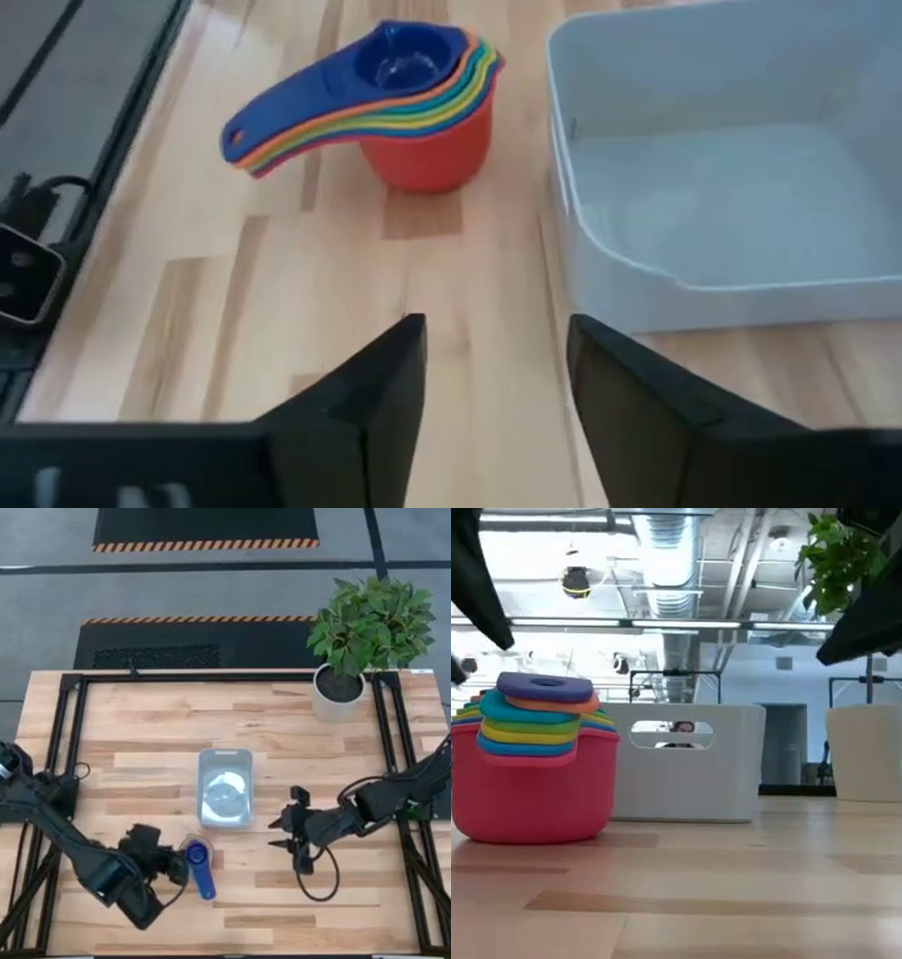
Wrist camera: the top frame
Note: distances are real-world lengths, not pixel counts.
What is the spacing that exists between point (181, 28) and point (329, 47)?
0.483 feet

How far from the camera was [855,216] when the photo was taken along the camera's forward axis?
0.24 metres

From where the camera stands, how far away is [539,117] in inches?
11.87

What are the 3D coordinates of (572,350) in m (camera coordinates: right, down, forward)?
(0.025, 0.020, 0.101)

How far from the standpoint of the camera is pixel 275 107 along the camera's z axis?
226 millimetres

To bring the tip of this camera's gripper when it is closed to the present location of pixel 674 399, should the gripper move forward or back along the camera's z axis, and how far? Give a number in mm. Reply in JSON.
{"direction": "back", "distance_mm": 44}

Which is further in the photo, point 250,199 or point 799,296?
point 250,199

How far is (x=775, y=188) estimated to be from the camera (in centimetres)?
25.4

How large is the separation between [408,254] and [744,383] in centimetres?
17.8

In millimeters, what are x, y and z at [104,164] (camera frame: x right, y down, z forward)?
(-249, -66, 315)

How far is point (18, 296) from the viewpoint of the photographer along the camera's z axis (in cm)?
23.5

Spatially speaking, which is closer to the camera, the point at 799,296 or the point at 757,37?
the point at 799,296

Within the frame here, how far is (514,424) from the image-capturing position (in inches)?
8.21

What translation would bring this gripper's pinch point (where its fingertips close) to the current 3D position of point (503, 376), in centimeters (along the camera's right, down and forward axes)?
(1.0, 3.9, 11.0)

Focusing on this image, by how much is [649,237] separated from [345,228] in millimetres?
174

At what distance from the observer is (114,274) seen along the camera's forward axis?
26.9 cm

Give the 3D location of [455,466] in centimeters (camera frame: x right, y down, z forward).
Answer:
(-0.2, 9.2, 20.2)

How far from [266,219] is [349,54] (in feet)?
0.37

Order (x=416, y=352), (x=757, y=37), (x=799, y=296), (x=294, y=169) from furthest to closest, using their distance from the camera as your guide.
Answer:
(x=294, y=169) > (x=757, y=37) > (x=799, y=296) > (x=416, y=352)

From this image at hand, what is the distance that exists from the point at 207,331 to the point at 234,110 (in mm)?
174

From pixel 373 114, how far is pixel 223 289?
0.13 metres

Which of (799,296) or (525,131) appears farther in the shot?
(525,131)

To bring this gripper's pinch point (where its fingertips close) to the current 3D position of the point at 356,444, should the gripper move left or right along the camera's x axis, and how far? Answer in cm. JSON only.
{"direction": "left", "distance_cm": 2.3}

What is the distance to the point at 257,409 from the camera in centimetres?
22.3

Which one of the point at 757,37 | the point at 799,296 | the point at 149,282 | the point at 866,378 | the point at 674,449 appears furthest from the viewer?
the point at 149,282

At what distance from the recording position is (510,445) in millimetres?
204

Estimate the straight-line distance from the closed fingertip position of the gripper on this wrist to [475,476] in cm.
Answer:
11.9
